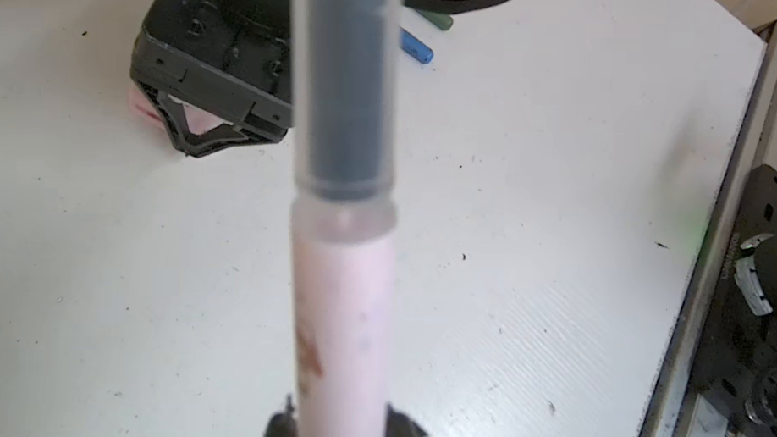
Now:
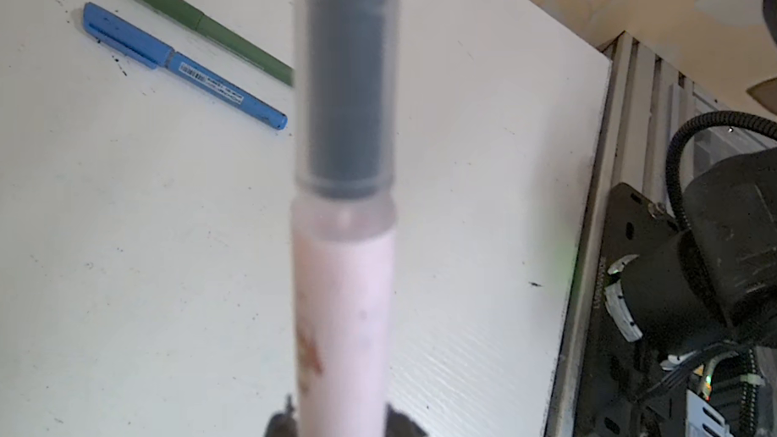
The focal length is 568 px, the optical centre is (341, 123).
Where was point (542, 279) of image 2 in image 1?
[669, 242]
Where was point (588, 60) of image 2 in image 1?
[741, 40]
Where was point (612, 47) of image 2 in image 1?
[768, 30]
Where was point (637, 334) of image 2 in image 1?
[767, 309]
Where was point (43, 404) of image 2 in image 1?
[225, 254]
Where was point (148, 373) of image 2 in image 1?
hidden
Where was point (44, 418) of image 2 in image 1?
[226, 265]
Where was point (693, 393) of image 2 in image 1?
out of view
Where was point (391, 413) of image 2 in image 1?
on the gripper
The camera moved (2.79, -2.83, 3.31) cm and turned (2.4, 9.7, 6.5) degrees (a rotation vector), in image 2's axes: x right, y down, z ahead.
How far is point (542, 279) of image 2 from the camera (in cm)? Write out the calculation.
Same point in image 1: (669, 242)
Lens distortion: small, but non-square pixels can throw off triangulation
Depth ≈ 38.5 cm
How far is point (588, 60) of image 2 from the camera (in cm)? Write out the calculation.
Same point in image 1: (741, 40)
Lens distortion: small
Without the rotation = (741, 40) rotated by (-2.4, -9.7, -6.5) degrees = (601, 36)
Parallax in y = 36 - 60 = -24 px
Pixels from centre = 36 - 123 = -87 px
Depth = (focal length × move down - pixels from centre × move ahead) / parallax = (568 × (-2.83) - (-87) × 3.31) / (-24) = (-1607.44 - (-287.97)) / (-24) = -1319.47 / (-24) = 55.0 cm
